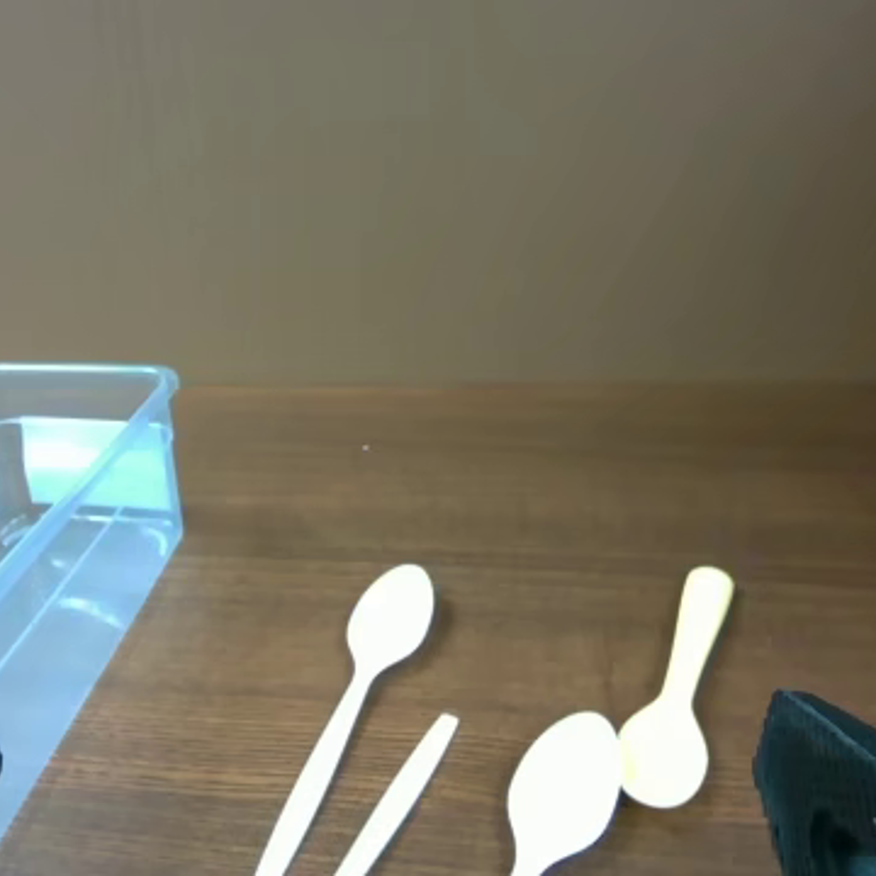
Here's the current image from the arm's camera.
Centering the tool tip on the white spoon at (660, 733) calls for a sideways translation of 11.2 cm to the right.
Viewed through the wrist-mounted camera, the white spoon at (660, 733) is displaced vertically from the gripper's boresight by 16.5 cm down.
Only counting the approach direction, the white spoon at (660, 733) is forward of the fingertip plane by 16.3 cm.
